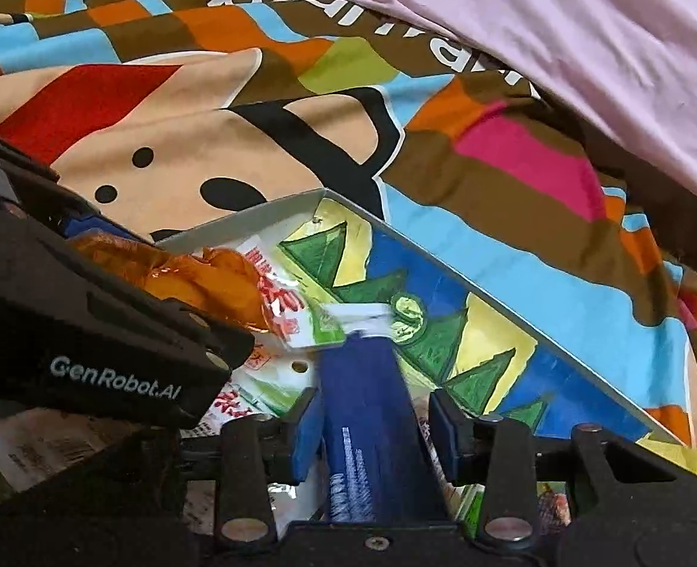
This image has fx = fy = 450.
How far is the surface at (681,307) beyond the long dark blue pack at (367,401) as seen from the camera?
A: 0.242 m
B: 0.117 m
-> A
Is distance camera to the orange packet at (216,274) smaller than 0.08 m?
A: No
B: Yes
-> A
From the camera's point of view, is the surface at (309,230) or the surface at (138,158) farther away?
A: the surface at (138,158)
B: the surface at (309,230)
-> B
Which one is farther, camera-wise: the surface at (660,418) or the surface at (339,347)?
A: the surface at (339,347)
B: the surface at (660,418)
-> B
